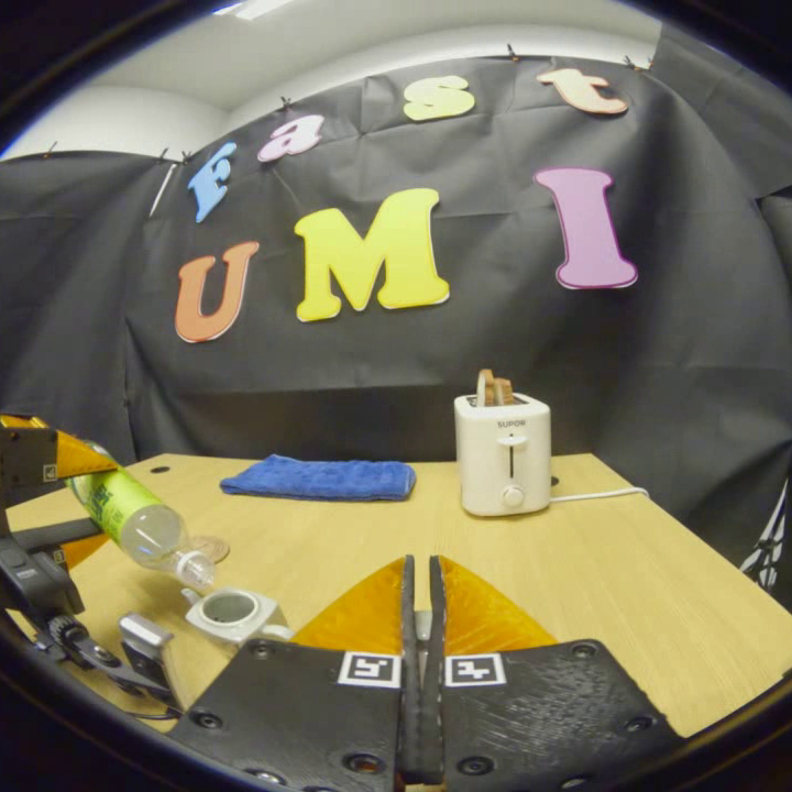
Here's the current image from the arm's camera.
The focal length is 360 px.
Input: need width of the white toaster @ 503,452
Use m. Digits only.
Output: 0.127
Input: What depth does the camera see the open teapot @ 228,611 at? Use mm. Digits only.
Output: 212
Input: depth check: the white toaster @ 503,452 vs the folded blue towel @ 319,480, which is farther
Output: folded blue towel
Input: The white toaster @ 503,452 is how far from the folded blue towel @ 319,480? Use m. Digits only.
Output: 0.344
